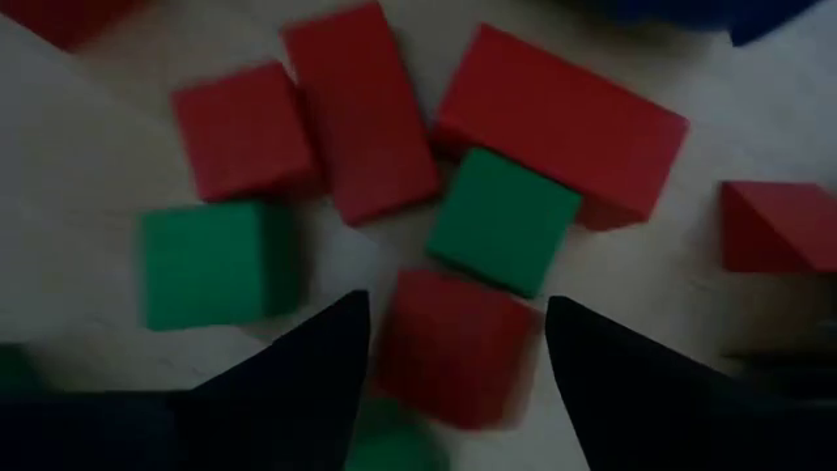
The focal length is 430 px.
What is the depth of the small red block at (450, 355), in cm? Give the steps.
Physical size ≈ 3.2 cm
Endpoints: (431, 414), (473, 284)
Size in pixels = √((473 - 431)² + (414 - 284)²) = 137 px
Depth = focal length · physical size / size in pixels = 430 · 3.2 / 137 = 10.0 cm
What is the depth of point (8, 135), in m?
0.136
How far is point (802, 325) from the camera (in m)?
0.131
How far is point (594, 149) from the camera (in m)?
0.108
